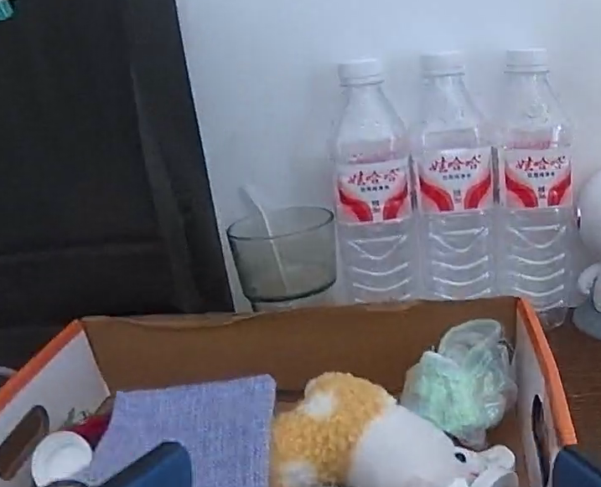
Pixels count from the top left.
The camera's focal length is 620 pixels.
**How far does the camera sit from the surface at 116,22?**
392 mm.

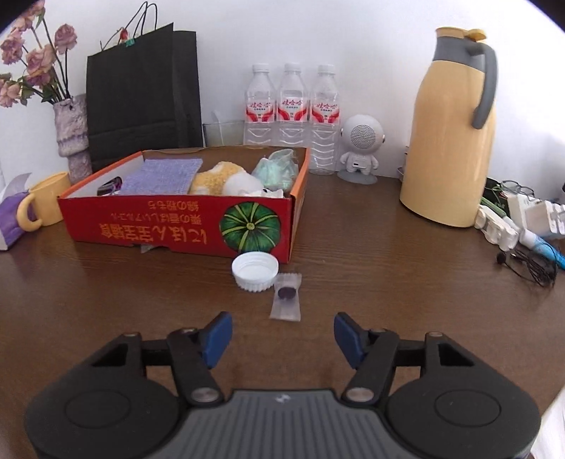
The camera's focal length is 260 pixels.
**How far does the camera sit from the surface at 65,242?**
298 mm.

